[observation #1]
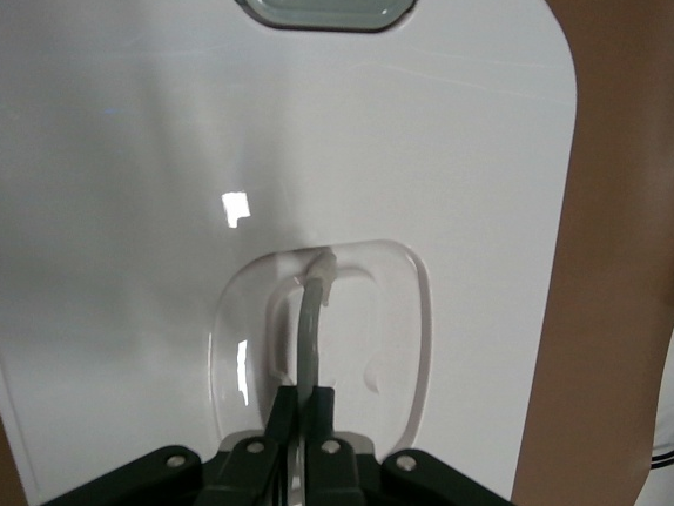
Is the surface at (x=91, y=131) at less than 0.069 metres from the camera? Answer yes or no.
No.
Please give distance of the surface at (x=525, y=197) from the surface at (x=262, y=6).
approx 0.149 metres
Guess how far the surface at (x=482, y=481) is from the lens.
About 0.294 metres.
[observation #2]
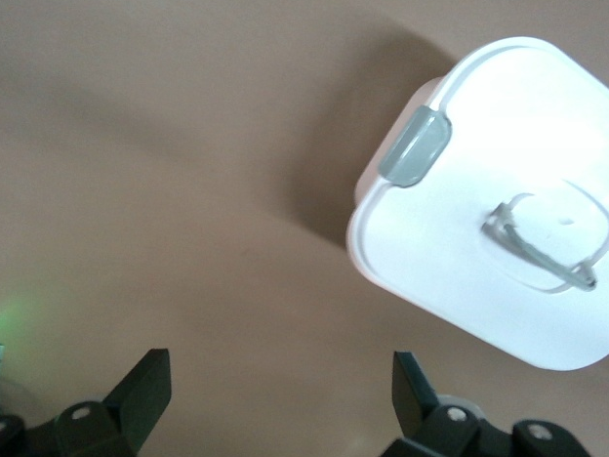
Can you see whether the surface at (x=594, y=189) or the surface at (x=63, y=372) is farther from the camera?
I'd go with the surface at (x=63, y=372).
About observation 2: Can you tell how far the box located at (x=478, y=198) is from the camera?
About 0.342 metres from the camera.
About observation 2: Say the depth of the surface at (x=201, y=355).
The depth is 0.582 metres.
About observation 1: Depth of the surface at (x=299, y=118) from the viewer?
0.172 metres, roughly.
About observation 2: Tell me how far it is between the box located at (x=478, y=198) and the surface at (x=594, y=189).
Best guess: 0.108 metres.
